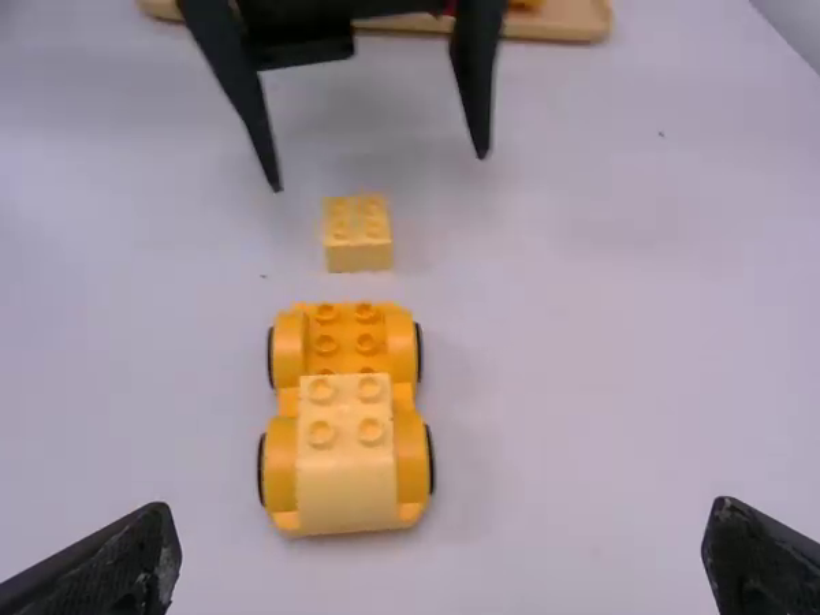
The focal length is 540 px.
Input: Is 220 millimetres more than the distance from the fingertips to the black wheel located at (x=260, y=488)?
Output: yes
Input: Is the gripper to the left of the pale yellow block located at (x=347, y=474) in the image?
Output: no
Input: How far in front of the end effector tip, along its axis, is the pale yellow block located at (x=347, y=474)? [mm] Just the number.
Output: 64
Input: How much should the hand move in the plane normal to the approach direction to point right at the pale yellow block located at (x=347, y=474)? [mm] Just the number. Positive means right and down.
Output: -30, 42
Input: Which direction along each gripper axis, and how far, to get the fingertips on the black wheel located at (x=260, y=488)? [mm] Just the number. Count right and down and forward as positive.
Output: -63, 55, 72
